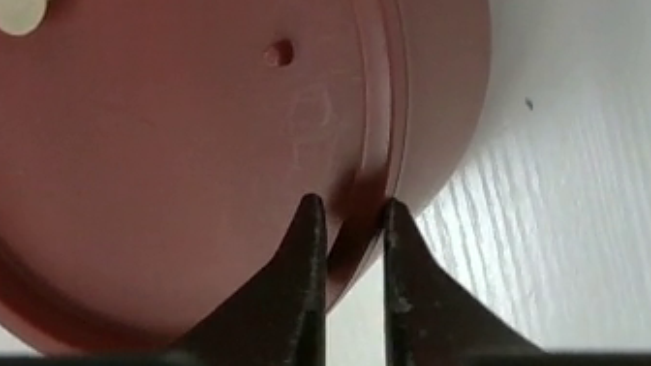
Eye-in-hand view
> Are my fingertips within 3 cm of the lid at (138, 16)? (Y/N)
N
